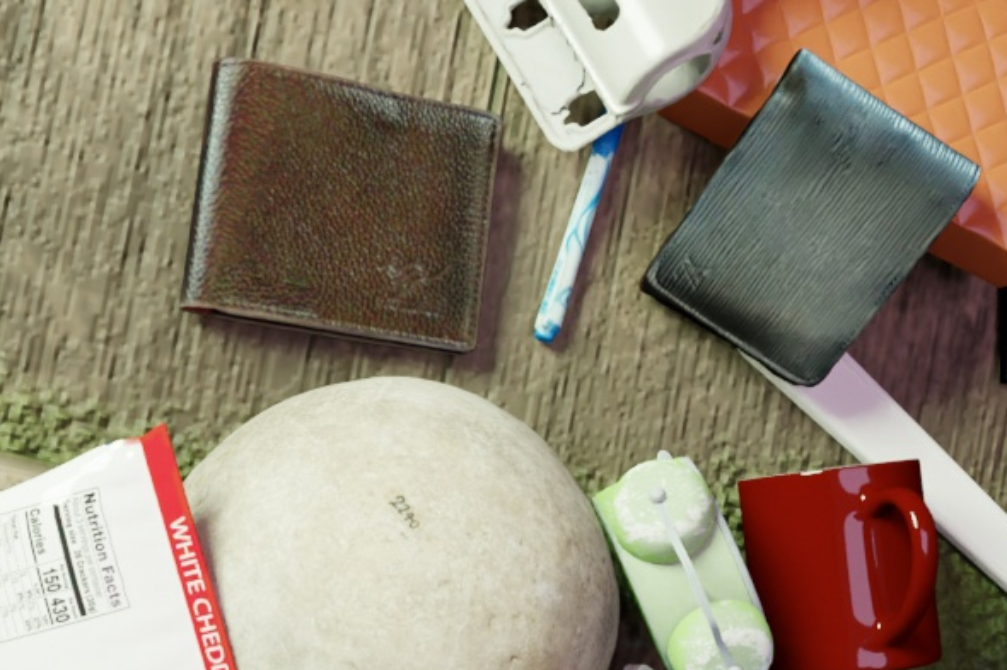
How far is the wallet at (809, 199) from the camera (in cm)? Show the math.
Opposite edges: (893, 109), (730, 343)
Actual size: about 11.5 cm
Size in pixels = sqrt((893 - 730)^2 + (343 - 109)^2) = 285 px
Focal length: about 1570 px
Depth = focal length * actual size / size in pixels = 1570 * 11.5 / 285 = 63.4 cm
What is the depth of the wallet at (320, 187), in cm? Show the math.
Opposite edges: (197, 182), (490, 223)
Actual size: about 11.6 cm
Size in pixels = sqrt((490 - 197)^2 + (223 - 182)^2) = 296 px
Depth = focal length * actual size / size in pixels = 1570 * 11.6 / 296 = 61.5 cm
